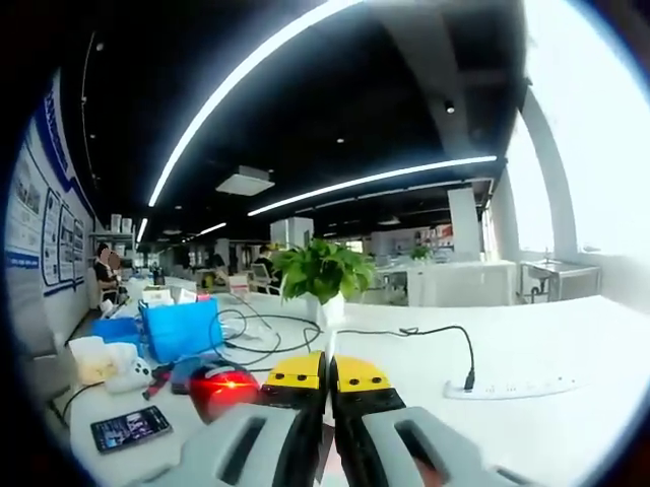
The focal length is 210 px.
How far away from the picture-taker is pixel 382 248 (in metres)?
5.220

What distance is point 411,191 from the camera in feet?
15.056

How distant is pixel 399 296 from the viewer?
3672 mm

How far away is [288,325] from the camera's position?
758mm

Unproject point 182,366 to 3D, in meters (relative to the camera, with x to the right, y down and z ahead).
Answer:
(-0.343, 0.258, 0.332)

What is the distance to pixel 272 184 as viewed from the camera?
12.609ft

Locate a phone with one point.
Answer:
[127,428]

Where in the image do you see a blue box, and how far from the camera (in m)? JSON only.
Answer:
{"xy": [181, 330], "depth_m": 0.409}

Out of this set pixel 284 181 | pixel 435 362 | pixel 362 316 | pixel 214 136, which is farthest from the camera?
pixel 284 181

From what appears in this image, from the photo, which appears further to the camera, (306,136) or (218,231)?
(218,231)

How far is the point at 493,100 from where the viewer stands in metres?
1.636

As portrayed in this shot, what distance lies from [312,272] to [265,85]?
84.98 inches

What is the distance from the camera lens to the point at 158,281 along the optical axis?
0.877m

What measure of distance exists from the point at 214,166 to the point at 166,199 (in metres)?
2.063

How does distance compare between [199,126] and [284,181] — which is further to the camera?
[284,181]

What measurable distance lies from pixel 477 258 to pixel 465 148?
266.4 centimetres

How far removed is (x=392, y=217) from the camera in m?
5.195

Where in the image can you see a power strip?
(508, 386)

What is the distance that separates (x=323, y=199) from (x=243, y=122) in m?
2.799

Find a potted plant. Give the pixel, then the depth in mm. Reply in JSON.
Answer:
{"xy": [323, 272], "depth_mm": 693}

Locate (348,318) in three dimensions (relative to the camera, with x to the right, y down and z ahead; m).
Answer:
(0.046, 0.266, 0.819)
